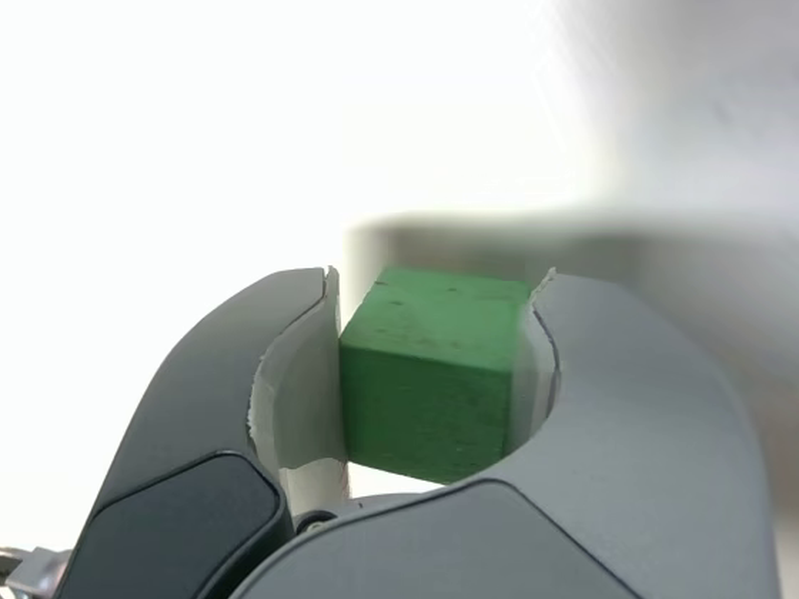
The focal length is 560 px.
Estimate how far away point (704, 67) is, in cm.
11.3
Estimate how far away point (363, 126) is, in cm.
14.4
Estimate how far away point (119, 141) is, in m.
0.175
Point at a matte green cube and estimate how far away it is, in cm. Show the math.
Pixel: (425, 408)
Edge pixels: (340, 361), (510, 386)
Span in pixels = √((510 - 340)² + (386 - 361)²) = 172 px
Physical span ≈ 3.4 cm
Depth = focal length · physical span / span in pixels = 560 · 3.4 / 172 = 11.1 cm
